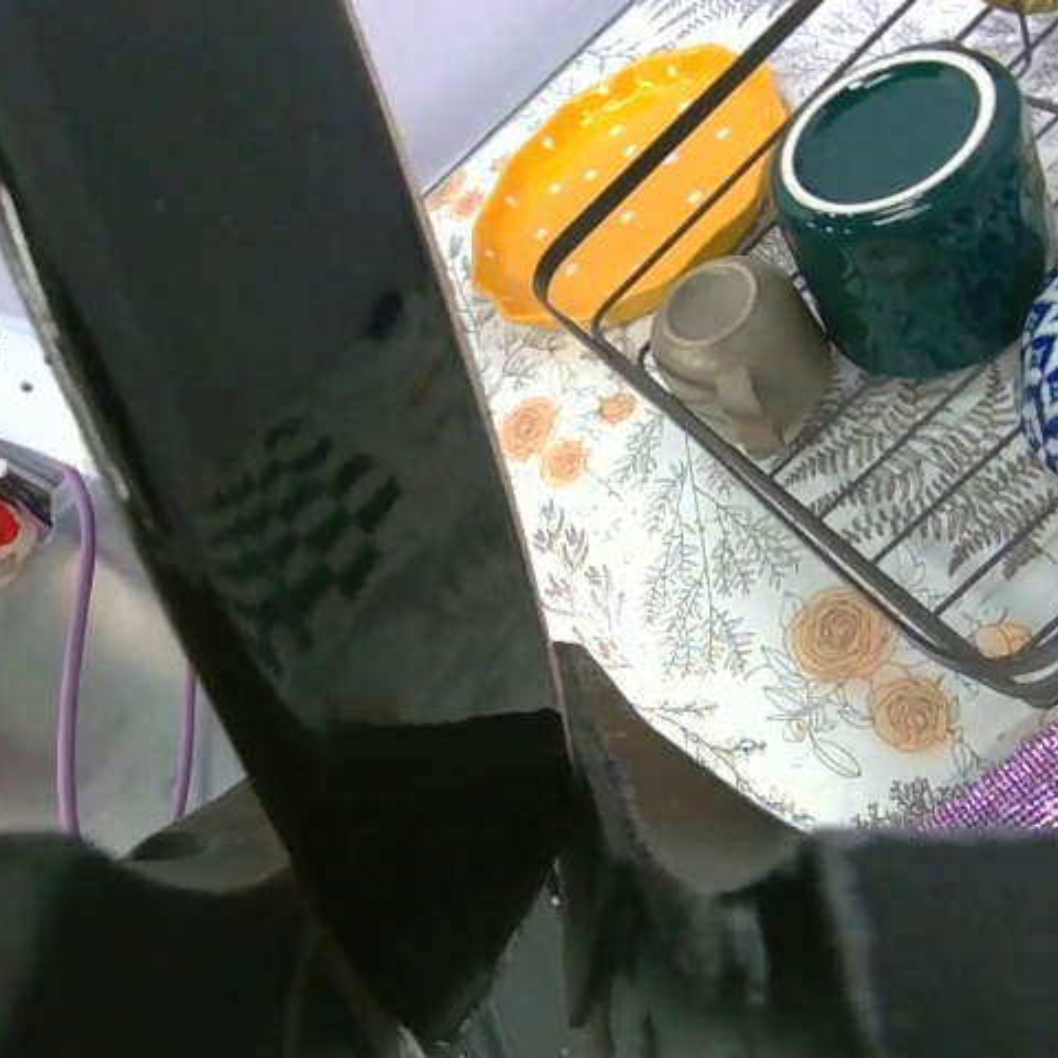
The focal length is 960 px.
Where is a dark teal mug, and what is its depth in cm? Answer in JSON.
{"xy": [909, 192], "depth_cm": 30.3}
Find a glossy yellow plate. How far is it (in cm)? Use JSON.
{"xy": [605, 126], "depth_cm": 58.6}
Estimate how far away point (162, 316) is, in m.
0.063
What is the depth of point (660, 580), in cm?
42.4
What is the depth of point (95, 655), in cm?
66.4
